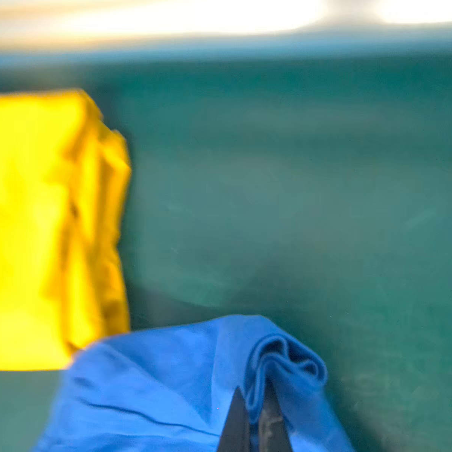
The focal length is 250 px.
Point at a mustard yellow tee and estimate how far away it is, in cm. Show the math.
Position in the image: (12, 168)
Edges: (12, 94), (12, 370)
Size in the image = 370 - 94 = 276 px
Actual size: about 18.6 cm
Depth = focal length * actual size / size in the image = 250 * 18.6 / 276 = 16.8 cm
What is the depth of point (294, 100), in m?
0.200
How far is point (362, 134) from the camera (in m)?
0.187
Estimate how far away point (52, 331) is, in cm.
15.7
